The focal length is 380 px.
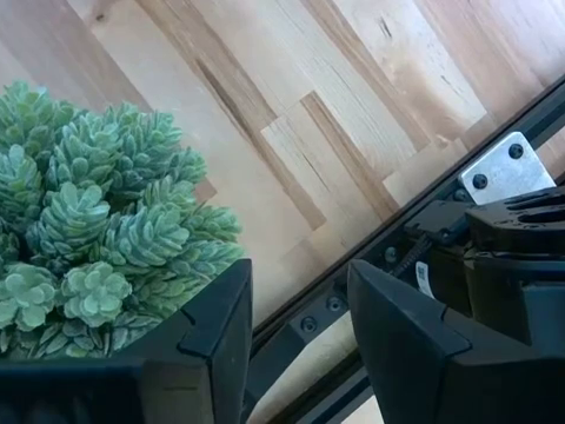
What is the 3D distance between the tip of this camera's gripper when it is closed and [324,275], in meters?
0.138

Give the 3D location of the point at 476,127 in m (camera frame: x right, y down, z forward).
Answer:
(0.131, -0.057, 0.260)

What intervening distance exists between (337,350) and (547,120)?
0.657ft

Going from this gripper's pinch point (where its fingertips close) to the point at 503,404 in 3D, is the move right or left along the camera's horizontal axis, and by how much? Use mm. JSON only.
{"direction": "right", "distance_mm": 20}

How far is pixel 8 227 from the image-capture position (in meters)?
0.122

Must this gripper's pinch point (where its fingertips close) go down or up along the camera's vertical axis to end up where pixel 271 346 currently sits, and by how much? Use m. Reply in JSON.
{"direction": "down", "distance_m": 0.059}

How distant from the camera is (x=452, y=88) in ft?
0.840

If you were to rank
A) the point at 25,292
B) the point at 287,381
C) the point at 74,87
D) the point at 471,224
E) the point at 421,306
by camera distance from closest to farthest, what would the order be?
the point at 421,306, the point at 25,292, the point at 471,224, the point at 74,87, the point at 287,381

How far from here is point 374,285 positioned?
8.8 cm

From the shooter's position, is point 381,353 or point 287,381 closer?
point 381,353

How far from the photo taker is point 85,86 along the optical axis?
8.80 inches

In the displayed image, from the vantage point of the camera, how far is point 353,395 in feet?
0.807

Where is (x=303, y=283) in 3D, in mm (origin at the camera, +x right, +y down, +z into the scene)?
(13, 46, 249)

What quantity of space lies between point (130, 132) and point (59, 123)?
2.7cm

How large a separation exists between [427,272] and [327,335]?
0.086 metres

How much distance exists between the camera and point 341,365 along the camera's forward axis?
0.828 feet

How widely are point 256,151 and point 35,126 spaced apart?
0.432 ft

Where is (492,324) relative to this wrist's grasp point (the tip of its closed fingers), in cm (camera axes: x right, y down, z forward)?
(5.8, 1.7, 1.1)

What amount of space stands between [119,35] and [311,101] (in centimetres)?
12.2

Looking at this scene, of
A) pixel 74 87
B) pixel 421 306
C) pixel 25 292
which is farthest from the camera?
pixel 74 87

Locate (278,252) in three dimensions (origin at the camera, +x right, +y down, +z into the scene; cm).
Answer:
(-0.3, 2.6, 24.5)

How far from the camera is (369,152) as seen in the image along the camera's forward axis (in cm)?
25.0

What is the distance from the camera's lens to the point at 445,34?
253 mm

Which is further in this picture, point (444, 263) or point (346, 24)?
point (346, 24)

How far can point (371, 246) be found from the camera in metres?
0.232

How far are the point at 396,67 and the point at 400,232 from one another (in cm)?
11.0

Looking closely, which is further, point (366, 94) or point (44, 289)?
point (366, 94)
